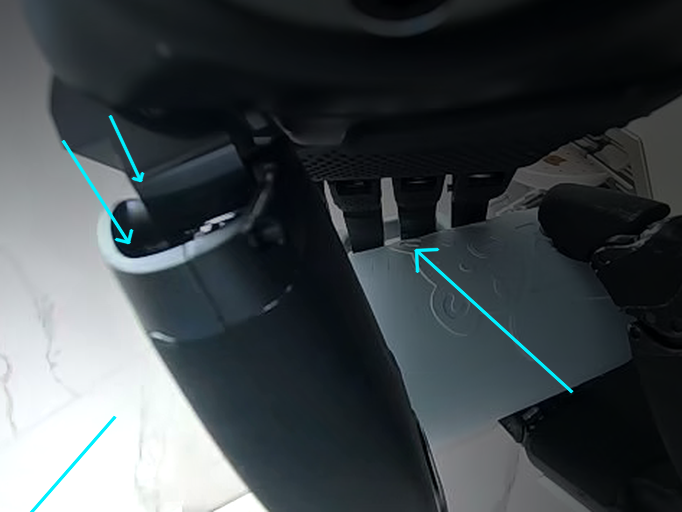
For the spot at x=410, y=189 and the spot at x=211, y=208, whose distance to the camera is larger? The spot at x=410, y=189.
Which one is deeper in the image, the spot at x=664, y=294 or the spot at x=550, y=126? The spot at x=664, y=294.
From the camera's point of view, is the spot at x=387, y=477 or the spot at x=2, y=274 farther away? The spot at x=2, y=274.
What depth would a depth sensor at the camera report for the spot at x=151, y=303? 6.2 centimeters.
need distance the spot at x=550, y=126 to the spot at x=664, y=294 6.7 centimeters.
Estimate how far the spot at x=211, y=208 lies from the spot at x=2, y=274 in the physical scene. 103.4 centimeters.
